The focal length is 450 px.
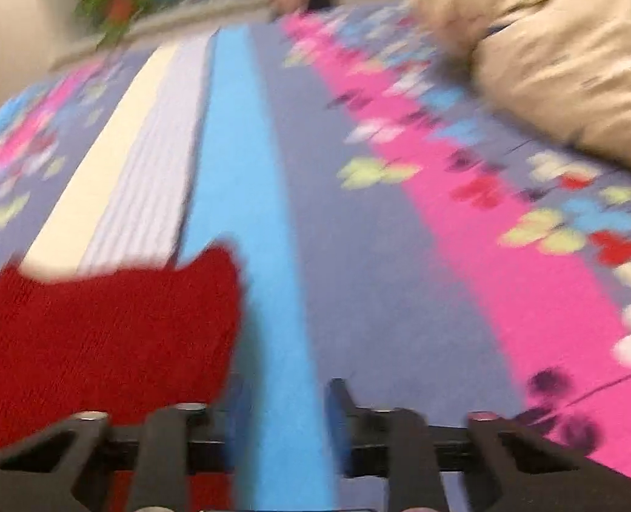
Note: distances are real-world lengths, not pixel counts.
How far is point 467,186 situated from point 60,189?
55.1 cm

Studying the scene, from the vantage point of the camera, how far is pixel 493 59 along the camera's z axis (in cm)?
53.8

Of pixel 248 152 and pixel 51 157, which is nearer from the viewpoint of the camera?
pixel 248 152

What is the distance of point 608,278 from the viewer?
32.0 cm

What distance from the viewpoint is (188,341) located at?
0.960 ft

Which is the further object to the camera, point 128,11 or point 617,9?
point 128,11

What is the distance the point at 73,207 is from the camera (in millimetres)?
532

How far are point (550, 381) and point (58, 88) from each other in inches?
59.18

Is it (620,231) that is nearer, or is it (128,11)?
(620,231)

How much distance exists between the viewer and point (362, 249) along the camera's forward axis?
0.385 meters

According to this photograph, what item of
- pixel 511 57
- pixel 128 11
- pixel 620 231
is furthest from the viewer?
pixel 128 11

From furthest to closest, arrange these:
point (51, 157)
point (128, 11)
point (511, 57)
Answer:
point (128, 11) → point (51, 157) → point (511, 57)

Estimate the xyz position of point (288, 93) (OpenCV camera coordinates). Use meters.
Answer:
(-0.045, -0.284, 0.757)

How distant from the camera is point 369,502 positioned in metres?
0.213

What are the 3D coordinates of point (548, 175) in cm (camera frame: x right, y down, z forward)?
(26.2, -9.3, 46.0)

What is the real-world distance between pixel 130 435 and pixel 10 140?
1.100 m

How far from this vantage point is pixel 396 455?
0.249ft

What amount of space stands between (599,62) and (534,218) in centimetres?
21.9

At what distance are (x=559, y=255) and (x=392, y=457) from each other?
34.0 centimetres

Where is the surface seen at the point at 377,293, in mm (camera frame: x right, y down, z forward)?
(47, 28, 339)

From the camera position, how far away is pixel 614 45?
0.392m

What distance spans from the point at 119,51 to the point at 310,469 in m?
2.004

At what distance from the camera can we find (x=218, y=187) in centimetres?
50.7
